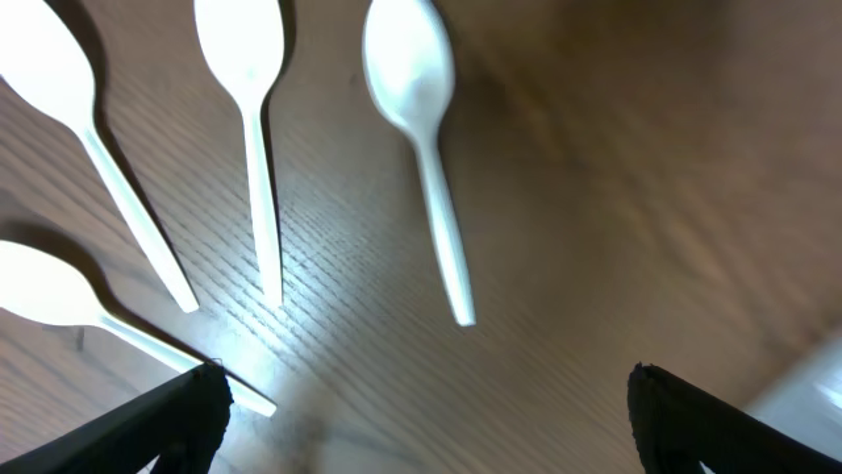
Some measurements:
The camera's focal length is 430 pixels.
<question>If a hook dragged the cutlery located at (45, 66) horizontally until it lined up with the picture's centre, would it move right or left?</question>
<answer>Right.</answer>
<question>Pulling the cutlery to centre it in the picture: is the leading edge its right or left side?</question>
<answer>Right.</answer>
